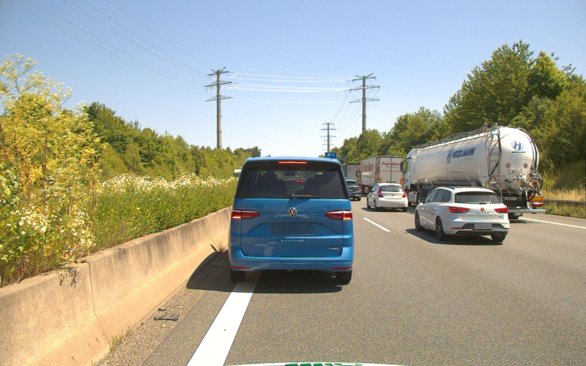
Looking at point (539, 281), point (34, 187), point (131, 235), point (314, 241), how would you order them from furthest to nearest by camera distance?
point (539, 281)
point (314, 241)
point (131, 235)
point (34, 187)

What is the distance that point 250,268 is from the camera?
685cm

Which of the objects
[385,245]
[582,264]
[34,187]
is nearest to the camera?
[34,187]

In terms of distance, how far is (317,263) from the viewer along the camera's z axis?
6.83 meters

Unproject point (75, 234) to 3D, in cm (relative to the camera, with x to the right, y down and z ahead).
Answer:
(-194, 45, 429)

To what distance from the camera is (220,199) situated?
11.6m

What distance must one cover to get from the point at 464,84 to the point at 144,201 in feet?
197

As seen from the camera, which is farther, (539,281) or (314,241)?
(539,281)

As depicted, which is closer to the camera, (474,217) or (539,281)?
(539,281)

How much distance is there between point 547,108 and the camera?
4483 cm

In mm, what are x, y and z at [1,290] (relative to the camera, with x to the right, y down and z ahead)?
(-2102, 746, 3489)

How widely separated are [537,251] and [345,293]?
648 centimetres

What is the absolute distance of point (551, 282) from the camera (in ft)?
25.3

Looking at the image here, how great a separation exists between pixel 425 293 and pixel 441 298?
34 cm

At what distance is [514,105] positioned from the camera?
2158 inches

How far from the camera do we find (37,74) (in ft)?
14.6

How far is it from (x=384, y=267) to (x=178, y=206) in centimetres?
383

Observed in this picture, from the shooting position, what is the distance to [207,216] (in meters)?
10.3

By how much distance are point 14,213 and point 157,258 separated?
2905mm

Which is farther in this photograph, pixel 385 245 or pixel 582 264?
pixel 385 245

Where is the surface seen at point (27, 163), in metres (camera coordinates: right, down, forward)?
(-2.62, -0.16, 4.79)

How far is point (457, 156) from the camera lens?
23.4 meters

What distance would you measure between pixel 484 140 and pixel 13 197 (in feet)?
65.3
